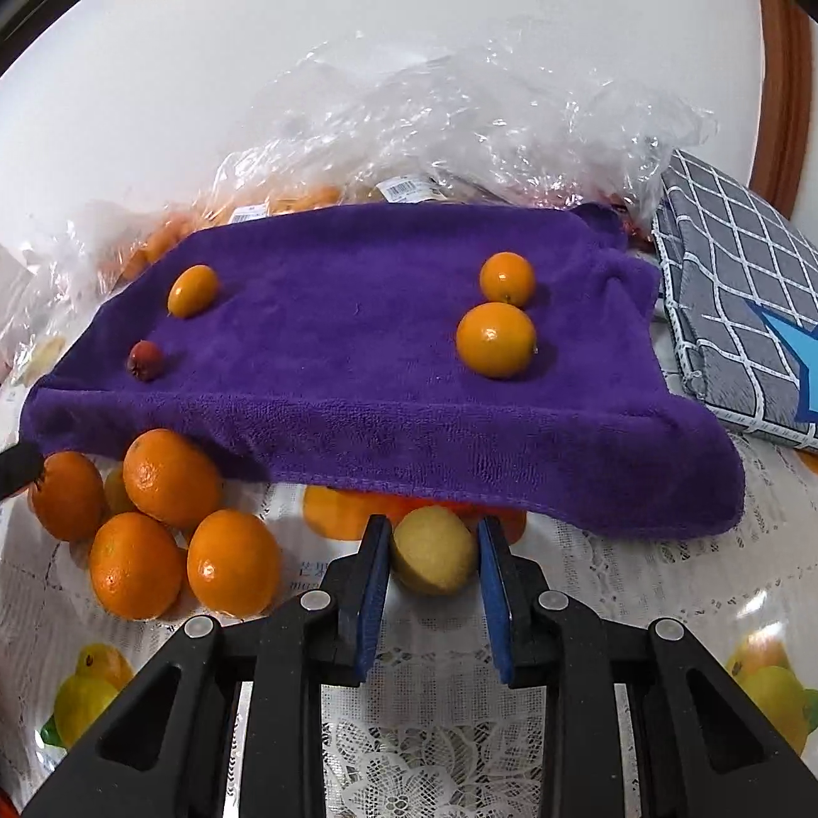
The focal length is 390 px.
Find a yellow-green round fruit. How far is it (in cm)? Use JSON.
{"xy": [433, 551], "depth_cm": 10.5}
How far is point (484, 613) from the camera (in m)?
0.112
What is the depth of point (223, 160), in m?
0.308
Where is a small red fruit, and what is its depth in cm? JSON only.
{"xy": [145, 360], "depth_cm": 17.9}
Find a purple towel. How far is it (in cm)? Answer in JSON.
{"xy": [364, 353], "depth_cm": 18.9}
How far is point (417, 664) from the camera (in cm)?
10.2
